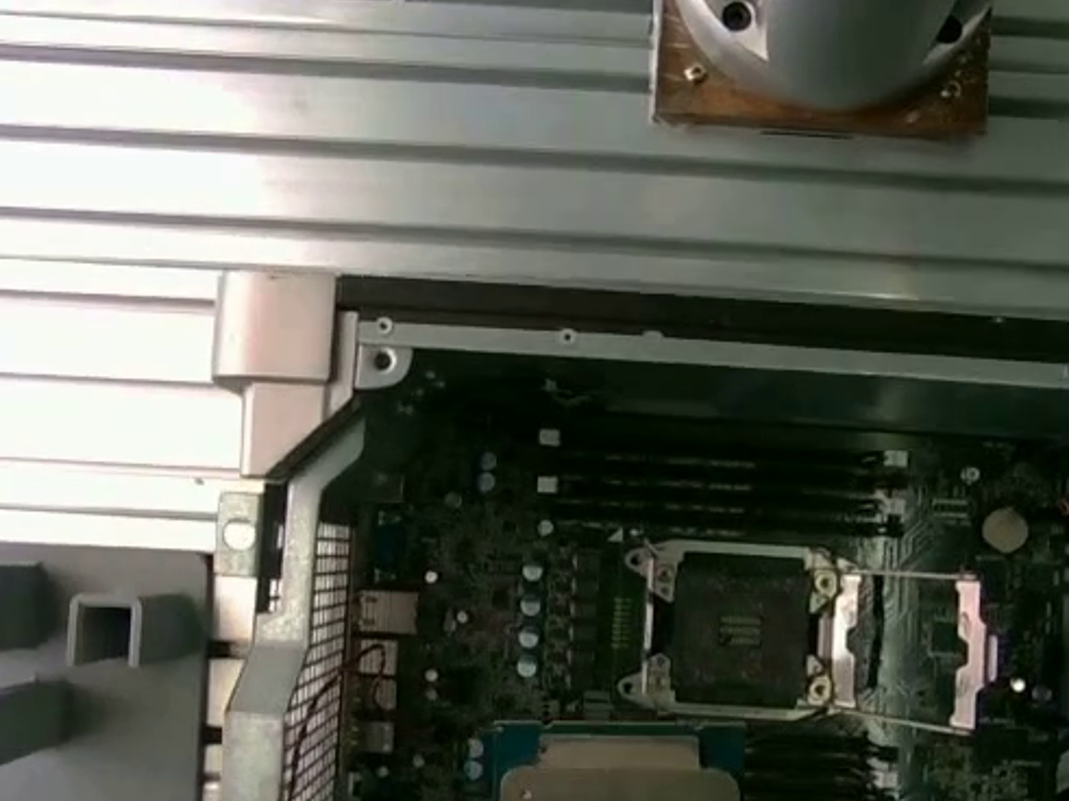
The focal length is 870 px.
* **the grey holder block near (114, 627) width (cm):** 2.9
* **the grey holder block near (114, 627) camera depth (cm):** 37.2
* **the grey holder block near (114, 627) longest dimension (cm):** 5.6
